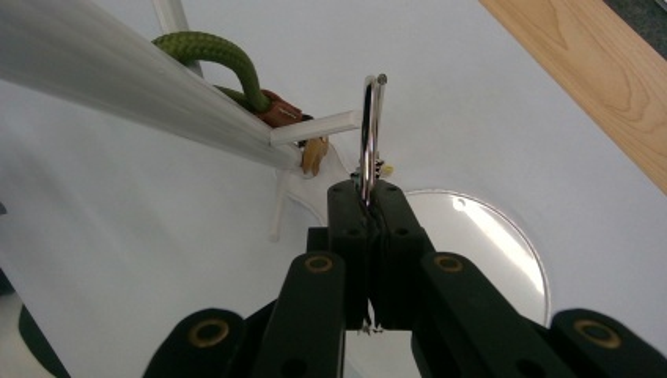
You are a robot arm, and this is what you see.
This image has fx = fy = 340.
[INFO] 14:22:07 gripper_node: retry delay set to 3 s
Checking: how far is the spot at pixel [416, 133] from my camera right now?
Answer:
about 28.3 centimetres
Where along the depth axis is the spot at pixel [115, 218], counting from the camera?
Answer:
about 32.3 centimetres
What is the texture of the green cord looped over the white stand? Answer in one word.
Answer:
Braided
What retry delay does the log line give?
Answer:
The retry delay is set to 3 s.
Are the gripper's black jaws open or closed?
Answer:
The jaws are closed around a shiny metal piece.
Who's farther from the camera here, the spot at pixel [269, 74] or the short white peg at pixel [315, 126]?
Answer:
the spot at pixel [269, 74]
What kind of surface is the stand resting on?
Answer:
A smooth, pale tabletop
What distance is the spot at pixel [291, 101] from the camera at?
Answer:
about 29.9 centimetres
